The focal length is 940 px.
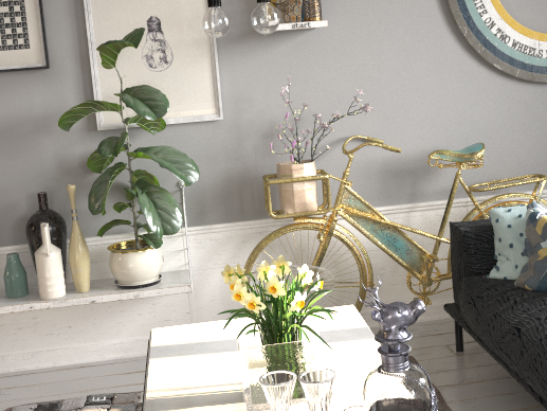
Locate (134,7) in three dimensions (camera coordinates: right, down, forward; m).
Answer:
(-0.63, -0.90, 4.27)

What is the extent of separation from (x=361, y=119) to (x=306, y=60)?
0.39 metres

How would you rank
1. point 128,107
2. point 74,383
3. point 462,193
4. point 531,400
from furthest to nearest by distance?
point 462,193
point 74,383
point 128,107
point 531,400

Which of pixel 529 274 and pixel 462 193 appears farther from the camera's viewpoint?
pixel 462 193

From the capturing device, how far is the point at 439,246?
4422mm

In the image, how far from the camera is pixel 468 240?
13.0 ft

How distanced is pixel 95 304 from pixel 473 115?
2.03 meters

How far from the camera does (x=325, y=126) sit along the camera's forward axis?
4.26 m

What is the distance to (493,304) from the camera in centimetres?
362

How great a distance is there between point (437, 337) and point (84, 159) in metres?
1.85

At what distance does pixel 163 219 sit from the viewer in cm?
414

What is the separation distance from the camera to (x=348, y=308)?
10.7ft

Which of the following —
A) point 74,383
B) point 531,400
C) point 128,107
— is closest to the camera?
point 531,400

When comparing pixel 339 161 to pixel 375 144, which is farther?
pixel 339 161

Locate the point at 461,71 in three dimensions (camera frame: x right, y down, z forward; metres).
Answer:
(0.92, -0.65, 4.50)

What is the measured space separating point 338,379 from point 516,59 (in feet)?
7.96

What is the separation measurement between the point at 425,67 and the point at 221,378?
229cm

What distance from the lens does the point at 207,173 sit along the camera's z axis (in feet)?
14.6

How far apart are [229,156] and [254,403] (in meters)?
2.15

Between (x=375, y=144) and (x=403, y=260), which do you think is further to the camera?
(x=403, y=260)

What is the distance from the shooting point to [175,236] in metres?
4.49

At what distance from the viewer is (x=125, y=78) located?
4.32 meters

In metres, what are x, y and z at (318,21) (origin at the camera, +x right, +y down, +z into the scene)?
(0.20, -0.82, 4.12)
